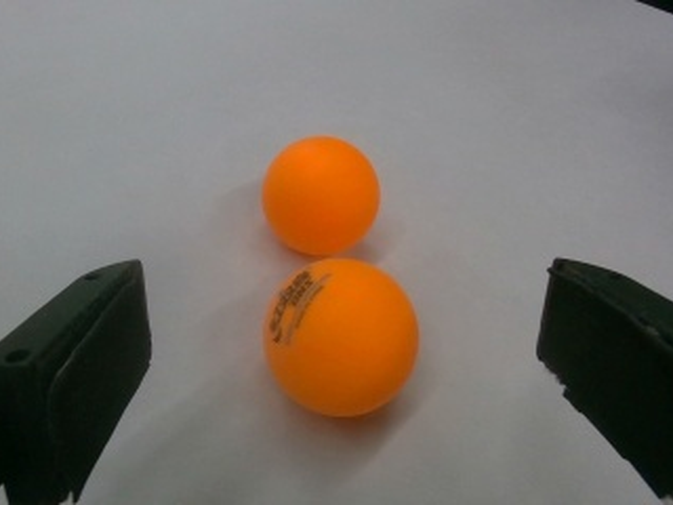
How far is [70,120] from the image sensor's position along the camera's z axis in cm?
18.7

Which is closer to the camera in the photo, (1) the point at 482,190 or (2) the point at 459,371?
(2) the point at 459,371

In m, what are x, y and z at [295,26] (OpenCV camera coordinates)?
(-0.026, -0.142, 0.285)

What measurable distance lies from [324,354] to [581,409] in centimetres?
5.0

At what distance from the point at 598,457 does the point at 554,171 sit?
138mm

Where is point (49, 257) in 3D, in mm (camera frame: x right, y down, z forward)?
(-94, 2, 141)

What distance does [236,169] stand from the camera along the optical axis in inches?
7.36

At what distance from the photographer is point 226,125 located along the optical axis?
0.205 metres

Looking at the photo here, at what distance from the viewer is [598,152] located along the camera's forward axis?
0.246 meters

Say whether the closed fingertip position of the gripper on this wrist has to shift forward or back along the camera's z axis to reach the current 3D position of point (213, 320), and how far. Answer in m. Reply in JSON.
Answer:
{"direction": "forward", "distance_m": 0.025}

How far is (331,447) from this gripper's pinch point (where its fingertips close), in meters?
0.044

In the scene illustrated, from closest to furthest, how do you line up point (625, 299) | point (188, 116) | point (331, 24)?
point (625, 299)
point (188, 116)
point (331, 24)

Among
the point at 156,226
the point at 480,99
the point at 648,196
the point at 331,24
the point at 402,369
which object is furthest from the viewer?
the point at 331,24

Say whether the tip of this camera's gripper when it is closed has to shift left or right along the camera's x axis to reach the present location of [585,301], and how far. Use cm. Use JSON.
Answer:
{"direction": "right", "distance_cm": 4.5}

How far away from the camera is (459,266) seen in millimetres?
174

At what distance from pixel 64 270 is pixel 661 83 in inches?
14.58

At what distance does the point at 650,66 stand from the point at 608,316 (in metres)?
0.338

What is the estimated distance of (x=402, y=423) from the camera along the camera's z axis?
0.129m

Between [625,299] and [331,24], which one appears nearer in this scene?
[625,299]

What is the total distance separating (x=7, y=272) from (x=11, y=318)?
18 millimetres

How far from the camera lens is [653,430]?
7.3cm

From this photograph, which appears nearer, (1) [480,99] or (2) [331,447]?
(2) [331,447]

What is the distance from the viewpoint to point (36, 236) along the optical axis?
0.146m

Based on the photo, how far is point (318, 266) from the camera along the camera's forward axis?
0.113 m

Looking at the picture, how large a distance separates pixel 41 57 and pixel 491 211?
22.5cm

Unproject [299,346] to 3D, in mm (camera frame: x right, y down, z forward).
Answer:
(-8, 21, 103)

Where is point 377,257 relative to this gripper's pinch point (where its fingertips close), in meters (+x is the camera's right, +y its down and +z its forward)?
(0.015, -0.006, 0.055)
